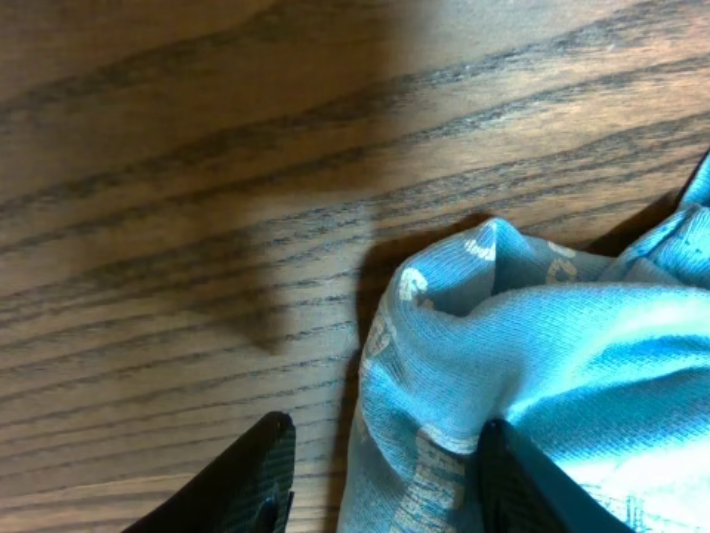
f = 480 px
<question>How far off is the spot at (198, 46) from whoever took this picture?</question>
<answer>80 mm, roughly.</answer>
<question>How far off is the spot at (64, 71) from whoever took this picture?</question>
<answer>82 mm, roughly.</answer>
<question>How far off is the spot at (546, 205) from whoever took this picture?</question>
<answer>93 mm, roughly.</answer>
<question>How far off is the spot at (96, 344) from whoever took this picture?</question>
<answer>108 mm, roughly.</answer>
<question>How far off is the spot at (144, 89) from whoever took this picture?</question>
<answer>83 mm, roughly.</answer>
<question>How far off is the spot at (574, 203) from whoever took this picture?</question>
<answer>93 mm, roughly.</answer>
